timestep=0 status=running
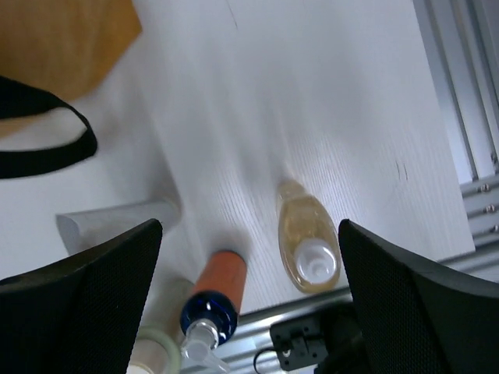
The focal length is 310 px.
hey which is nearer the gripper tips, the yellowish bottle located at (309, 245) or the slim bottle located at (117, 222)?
yellowish bottle
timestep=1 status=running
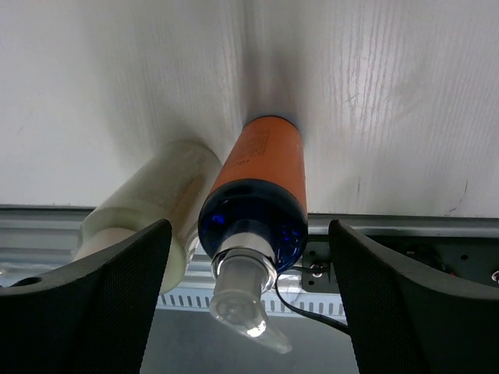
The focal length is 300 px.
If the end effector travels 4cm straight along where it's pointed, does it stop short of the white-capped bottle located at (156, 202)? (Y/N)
N.
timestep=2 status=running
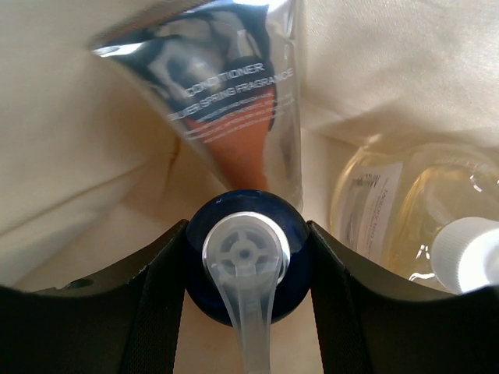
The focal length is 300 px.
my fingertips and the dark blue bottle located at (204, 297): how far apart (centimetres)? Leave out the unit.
4.5
